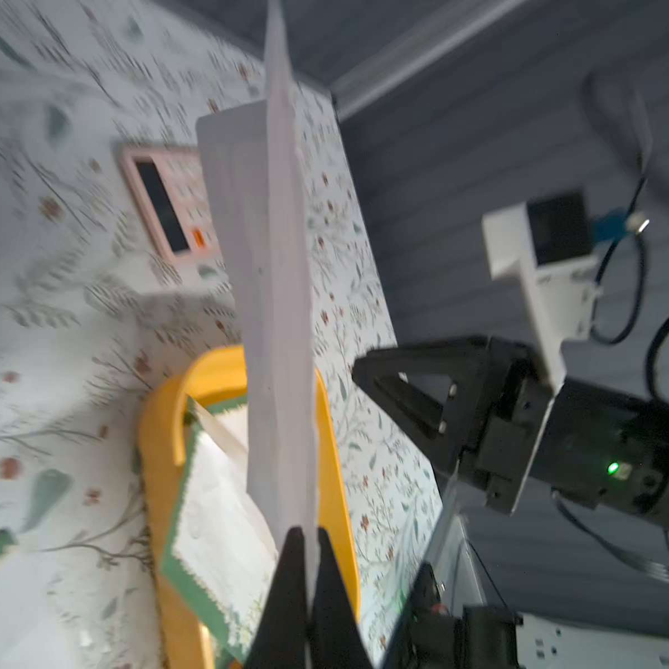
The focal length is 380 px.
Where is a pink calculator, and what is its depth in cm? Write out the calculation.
Location: (162, 173)
Edge pixels: (157, 147), (181, 262)
Span in the image = sqrt((181 - 157)^2 + (262 - 147)^2) = 117 px
True span ≈ 9.1 cm
Depth = focal length * true span / span in the image = 380 * 9.1 / 117 = 29.6 cm
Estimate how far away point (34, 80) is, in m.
0.25
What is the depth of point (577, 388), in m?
0.20
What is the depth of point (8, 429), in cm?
20.7
